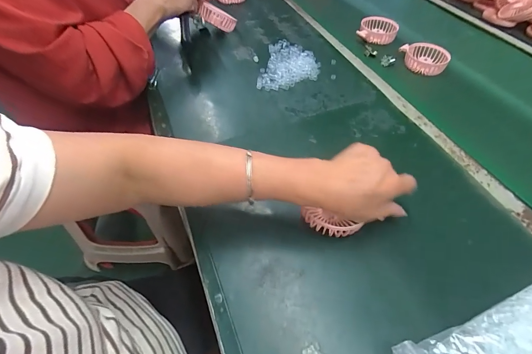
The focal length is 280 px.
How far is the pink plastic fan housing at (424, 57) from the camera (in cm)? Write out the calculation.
Endpoints: (398, 50), (450, 58)
Real size: about 11.7 cm
Size in pixels = sqrt((450 - 398)^2 + (58 - 50)^2) = 53 px
Depth = focal length * real size / size in pixels = 280 * 11.7 / 53 = 61.8 cm
